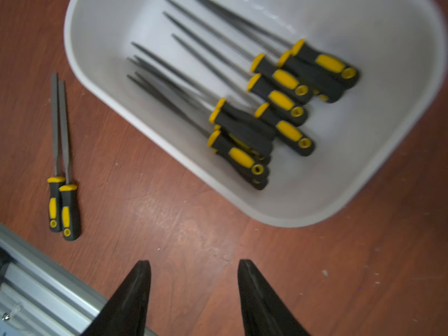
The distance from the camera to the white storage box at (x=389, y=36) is 130 mm.
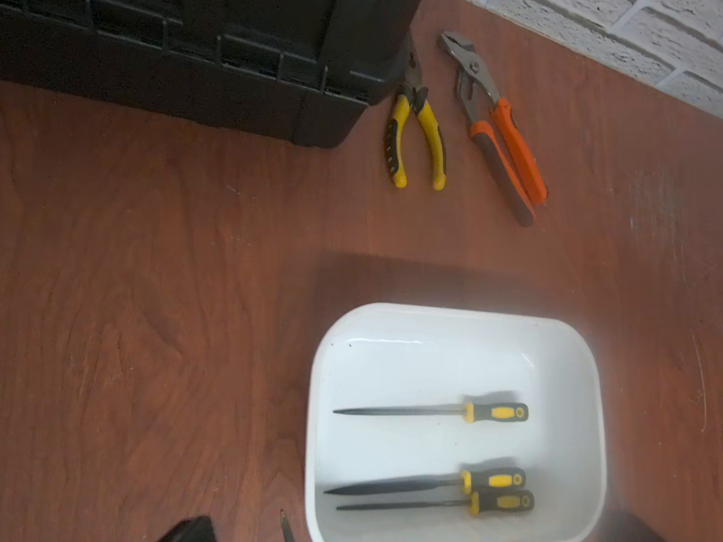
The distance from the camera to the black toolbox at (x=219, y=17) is 217 mm.
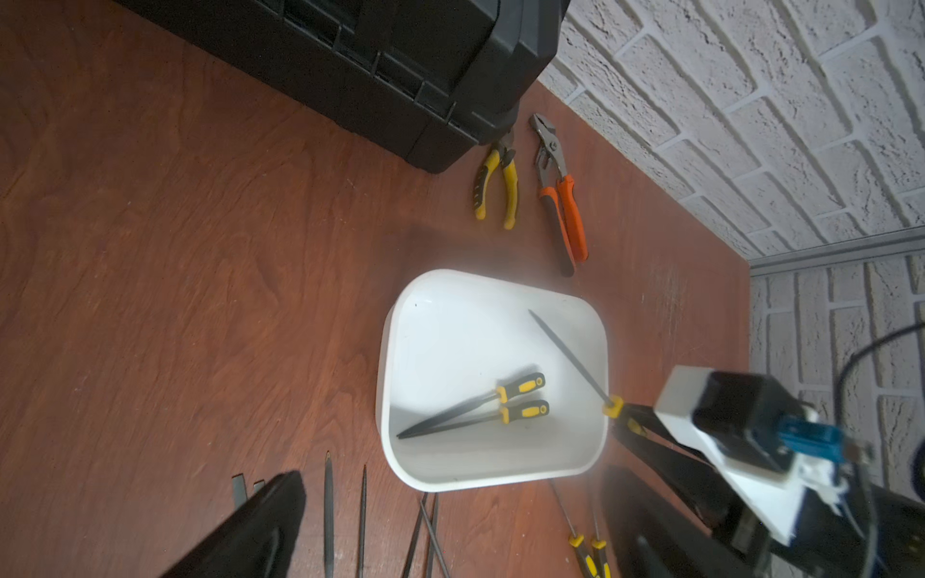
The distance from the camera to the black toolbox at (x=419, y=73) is 227 mm.
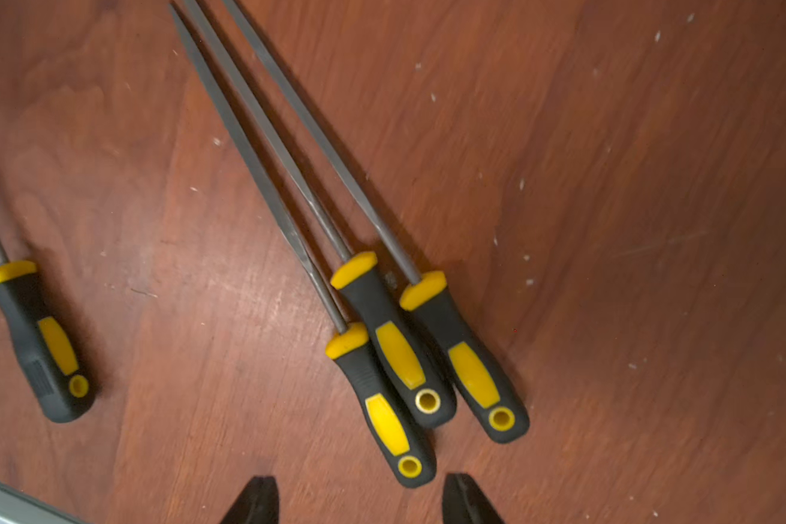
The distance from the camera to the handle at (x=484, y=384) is 132 mm.
